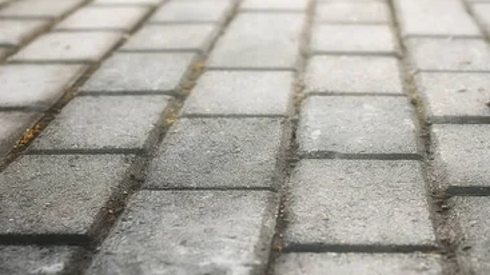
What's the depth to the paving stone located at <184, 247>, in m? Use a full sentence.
The paving stone located at <184, 247> is at a depth of 0.454 m.

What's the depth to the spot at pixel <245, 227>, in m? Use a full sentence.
The spot at pixel <245, 227> is at a depth of 0.473 m.

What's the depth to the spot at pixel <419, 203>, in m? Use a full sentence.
The spot at pixel <419, 203> is at a depth of 0.503 m.

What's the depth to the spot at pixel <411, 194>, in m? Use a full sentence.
The spot at pixel <411, 194> is at a depth of 0.513 m.

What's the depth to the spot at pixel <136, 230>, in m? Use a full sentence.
The spot at pixel <136, 230> is at a depth of 0.472 m.

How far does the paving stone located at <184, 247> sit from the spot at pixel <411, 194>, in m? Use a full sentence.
The direct distance between the spot at pixel <411, 194> and the paving stone located at <184, 247> works out to 0.153 m.

